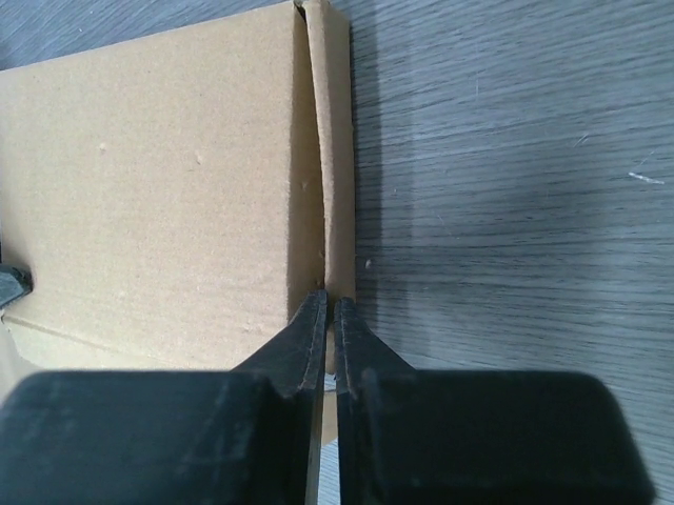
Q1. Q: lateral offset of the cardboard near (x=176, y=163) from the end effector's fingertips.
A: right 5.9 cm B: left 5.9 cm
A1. B

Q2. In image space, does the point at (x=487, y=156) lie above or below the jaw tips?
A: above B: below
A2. A

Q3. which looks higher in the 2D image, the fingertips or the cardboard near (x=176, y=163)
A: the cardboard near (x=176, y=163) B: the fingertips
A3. A

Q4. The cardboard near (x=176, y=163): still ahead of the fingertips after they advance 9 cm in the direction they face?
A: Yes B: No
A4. B

